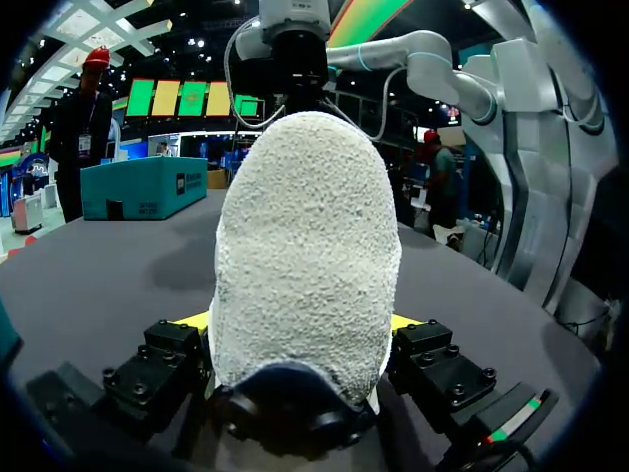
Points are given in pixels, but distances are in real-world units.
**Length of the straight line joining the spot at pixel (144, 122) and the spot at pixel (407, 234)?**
634.8 cm

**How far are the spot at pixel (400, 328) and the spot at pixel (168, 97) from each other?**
634.4 cm

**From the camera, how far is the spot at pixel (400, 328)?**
7.6 cm

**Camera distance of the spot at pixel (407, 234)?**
47.1 cm

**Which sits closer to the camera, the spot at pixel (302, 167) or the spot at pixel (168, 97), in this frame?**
The spot at pixel (302, 167)

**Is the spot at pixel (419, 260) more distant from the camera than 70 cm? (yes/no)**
No

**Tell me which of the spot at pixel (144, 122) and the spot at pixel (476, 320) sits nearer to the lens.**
The spot at pixel (476, 320)

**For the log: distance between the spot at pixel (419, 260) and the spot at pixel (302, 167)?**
31.7 cm

